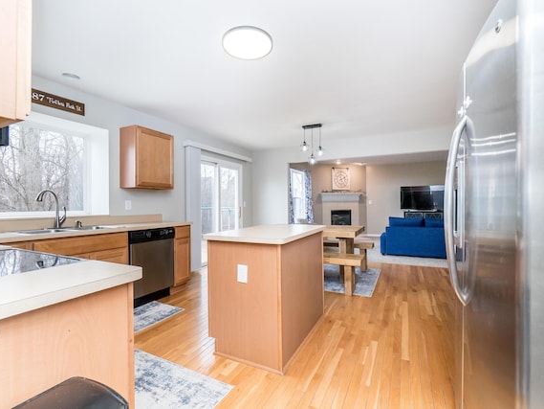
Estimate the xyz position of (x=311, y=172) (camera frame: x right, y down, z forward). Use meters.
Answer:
(1.26, -1.01, 8.67)

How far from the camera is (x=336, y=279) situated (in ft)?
13.1

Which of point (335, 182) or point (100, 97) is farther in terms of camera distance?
point (335, 182)

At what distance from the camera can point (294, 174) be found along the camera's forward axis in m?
7.67

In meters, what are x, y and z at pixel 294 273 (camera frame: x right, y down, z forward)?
(0.17, 0.52, 2.03)

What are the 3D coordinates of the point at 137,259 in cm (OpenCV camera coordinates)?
(-146, 59, 290)

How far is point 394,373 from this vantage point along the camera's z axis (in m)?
1.81

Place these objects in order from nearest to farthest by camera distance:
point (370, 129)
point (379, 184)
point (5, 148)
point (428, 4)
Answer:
1. point (428, 4)
2. point (5, 148)
3. point (370, 129)
4. point (379, 184)

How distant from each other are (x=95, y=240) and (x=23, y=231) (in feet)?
2.07

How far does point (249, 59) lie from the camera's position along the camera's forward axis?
228 centimetres

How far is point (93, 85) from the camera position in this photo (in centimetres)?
283

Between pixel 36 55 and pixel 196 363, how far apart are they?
2784mm

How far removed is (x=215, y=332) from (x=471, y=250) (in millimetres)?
1753

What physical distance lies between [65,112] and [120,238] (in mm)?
1465

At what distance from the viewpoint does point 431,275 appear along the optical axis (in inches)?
163

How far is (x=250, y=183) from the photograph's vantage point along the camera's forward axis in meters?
6.25

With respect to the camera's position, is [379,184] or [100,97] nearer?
[100,97]

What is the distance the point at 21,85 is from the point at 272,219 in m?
5.50

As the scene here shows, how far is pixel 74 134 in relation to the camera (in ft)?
10.2

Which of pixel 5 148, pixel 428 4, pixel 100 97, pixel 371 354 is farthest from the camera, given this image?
pixel 100 97

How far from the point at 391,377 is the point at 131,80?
3401 millimetres

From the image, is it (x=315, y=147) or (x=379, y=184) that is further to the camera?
(x=379, y=184)

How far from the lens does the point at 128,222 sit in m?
3.44
